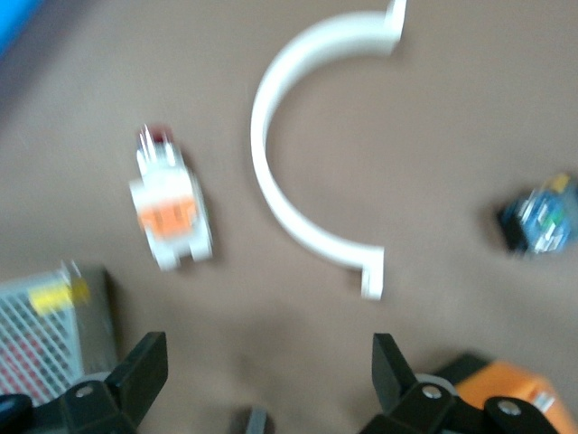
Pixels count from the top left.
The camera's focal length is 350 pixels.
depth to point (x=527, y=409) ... 0.095 m
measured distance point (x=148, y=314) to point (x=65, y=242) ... 0.076 m
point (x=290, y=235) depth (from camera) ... 0.234 m
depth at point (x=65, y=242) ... 0.235 m
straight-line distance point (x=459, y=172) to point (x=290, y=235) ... 0.124 m
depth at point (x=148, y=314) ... 0.228 m
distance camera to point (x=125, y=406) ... 0.113 m
